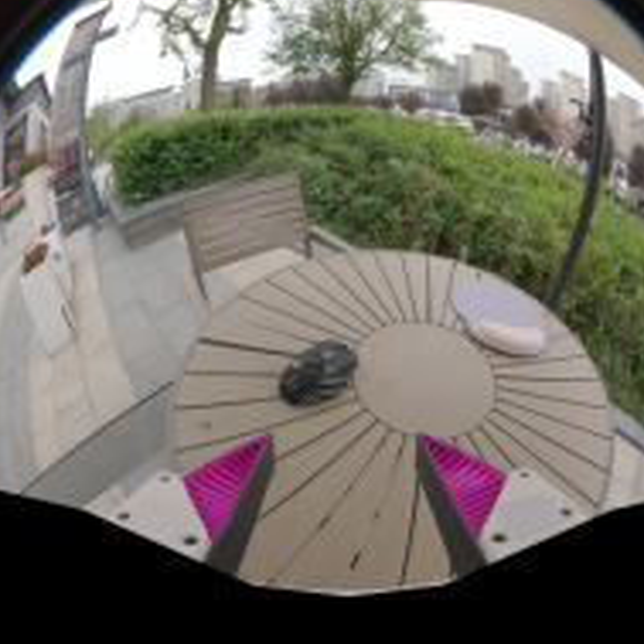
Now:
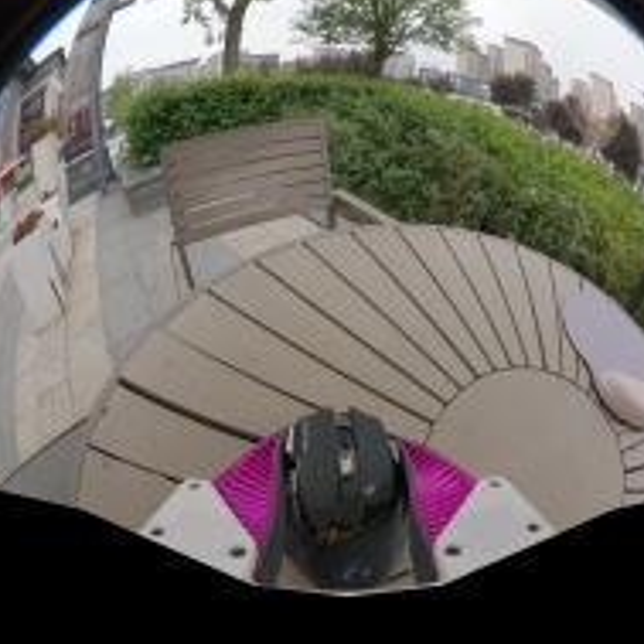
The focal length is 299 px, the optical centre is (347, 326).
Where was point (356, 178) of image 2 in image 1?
[328, 208]
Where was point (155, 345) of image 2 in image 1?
[217, 322]
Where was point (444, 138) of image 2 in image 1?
[403, 165]
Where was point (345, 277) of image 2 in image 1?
[315, 284]
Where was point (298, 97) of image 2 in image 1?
[272, 130]
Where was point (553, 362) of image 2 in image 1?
[437, 318]
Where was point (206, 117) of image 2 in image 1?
[190, 155]
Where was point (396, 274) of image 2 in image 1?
[344, 281]
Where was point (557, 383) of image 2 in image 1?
[436, 329]
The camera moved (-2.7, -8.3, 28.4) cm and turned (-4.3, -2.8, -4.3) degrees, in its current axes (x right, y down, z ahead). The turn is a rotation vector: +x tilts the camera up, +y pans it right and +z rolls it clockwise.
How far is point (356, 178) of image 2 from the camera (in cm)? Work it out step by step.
Match in image 1: (328, 208)
Lens distortion: too large to triangulate
Estimated depth ≈ 208.3 cm
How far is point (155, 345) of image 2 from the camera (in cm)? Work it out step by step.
Match in image 1: (217, 322)
Lens distortion: too large to triangulate
Estimated depth ≈ 25.1 cm
